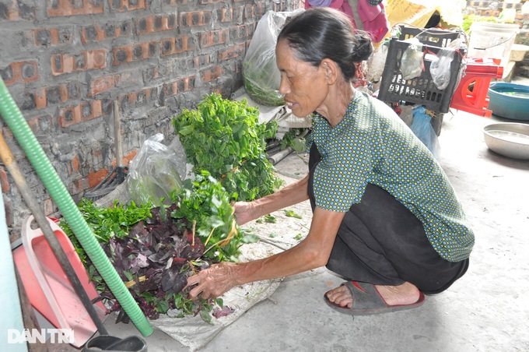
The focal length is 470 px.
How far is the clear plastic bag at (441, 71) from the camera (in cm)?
365.2
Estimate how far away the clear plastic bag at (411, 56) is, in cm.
375.0
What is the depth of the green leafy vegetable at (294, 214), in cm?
294.5
